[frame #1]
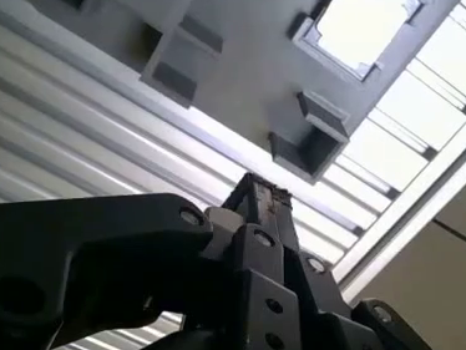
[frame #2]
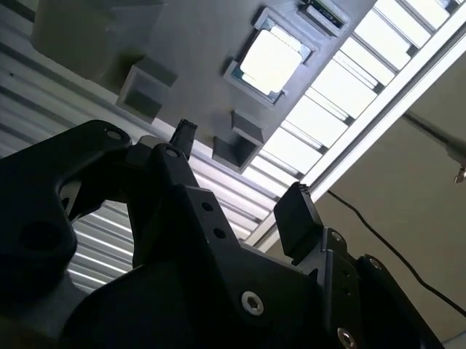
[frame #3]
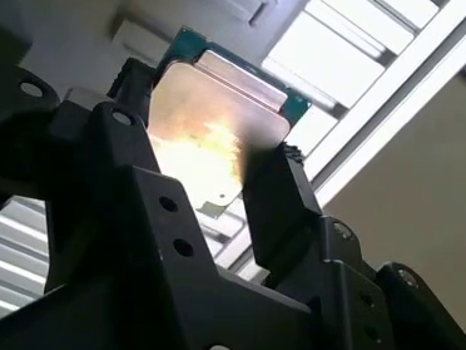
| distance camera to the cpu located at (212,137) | 140mm |
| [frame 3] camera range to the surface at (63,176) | 103mm |
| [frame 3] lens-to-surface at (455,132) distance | 1292mm |
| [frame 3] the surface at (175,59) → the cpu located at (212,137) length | 25mm |
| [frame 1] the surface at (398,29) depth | 297mm |
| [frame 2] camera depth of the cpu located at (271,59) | 240mm |
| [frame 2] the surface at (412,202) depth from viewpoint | 1348mm |
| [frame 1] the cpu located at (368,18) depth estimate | 293mm |
